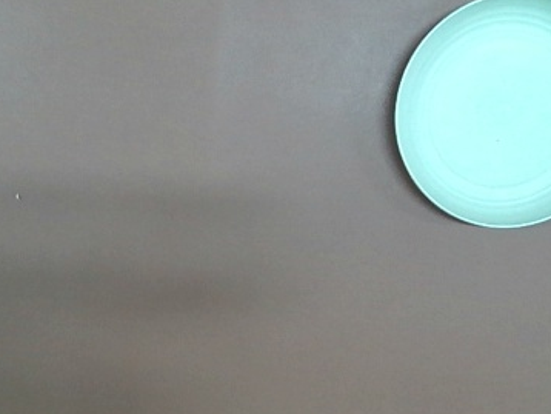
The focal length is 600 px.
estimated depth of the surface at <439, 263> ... 63 cm
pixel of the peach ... not in this picture
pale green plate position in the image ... <513, 108>
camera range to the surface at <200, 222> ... 64 cm
